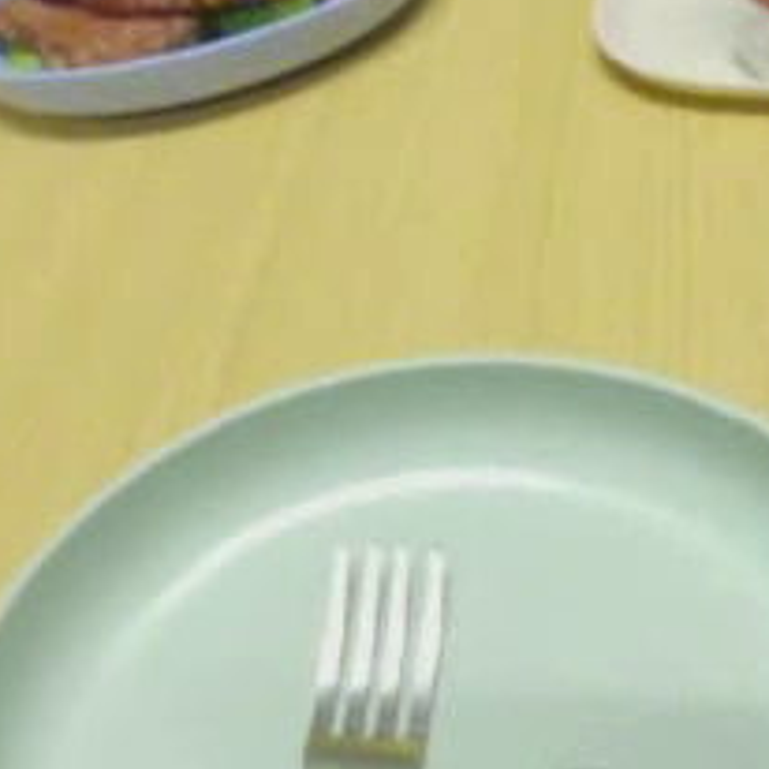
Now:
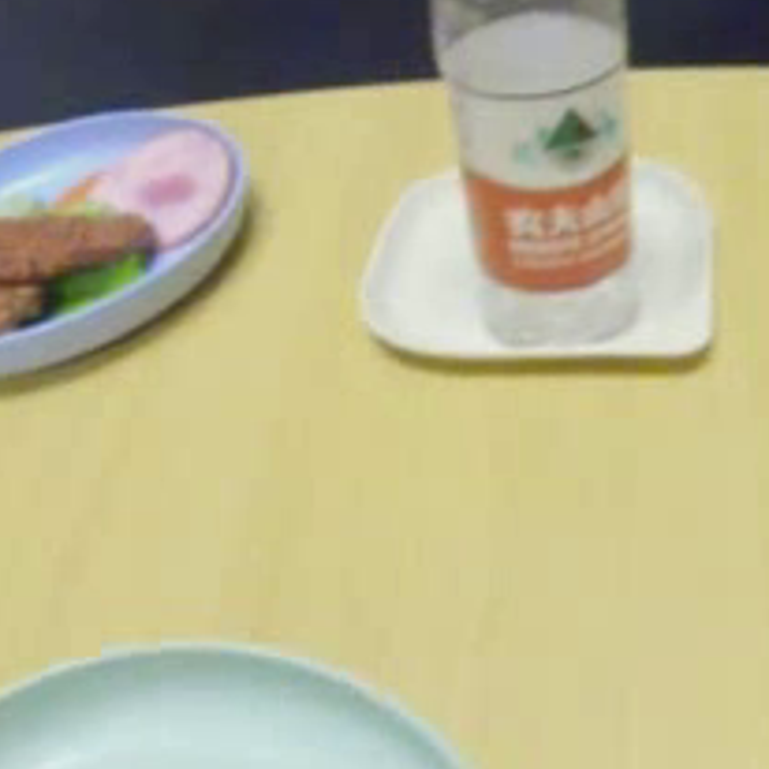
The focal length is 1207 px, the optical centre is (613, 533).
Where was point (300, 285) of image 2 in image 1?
[508, 27]
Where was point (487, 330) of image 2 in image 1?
[749, 65]
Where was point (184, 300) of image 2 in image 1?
[370, 37]
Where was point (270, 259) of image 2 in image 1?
[463, 5]
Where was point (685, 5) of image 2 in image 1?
out of view
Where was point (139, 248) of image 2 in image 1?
out of view
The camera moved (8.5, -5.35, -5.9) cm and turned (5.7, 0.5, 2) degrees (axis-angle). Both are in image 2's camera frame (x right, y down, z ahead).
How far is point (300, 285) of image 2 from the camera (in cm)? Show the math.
In image 1: (508, 27)
Lens distortion: too large to triangulate
Depth by eye ≈ 50.5 cm
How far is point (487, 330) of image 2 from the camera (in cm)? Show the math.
In image 1: (749, 65)
Lens distortion: too large to triangulate
Depth by eye ≈ 46.4 cm
